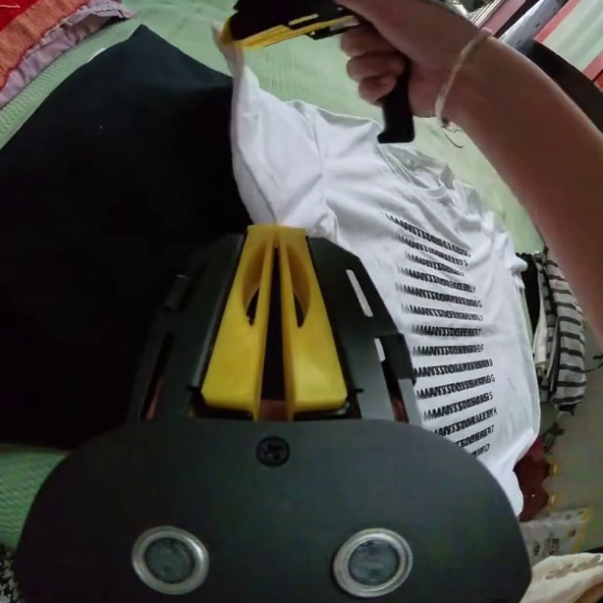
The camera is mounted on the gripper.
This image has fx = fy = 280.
**Pick the farther one: pixel (x=401, y=293) or pixel (x=97, y=416).**
pixel (x=401, y=293)

**For this image, determine the depth of pixel (x=484, y=201). Measure in inches.**
33.3

**Pixel (x=114, y=68) or pixel (x=368, y=224): which one is nearer the camera?**
pixel (x=114, y=68)

**distance from camera to pixel (x=458, y=428)? Measure in inches.**
15.7

**depth from camera for pixel (x=471, y=261)
Measure in inches.**
23.3

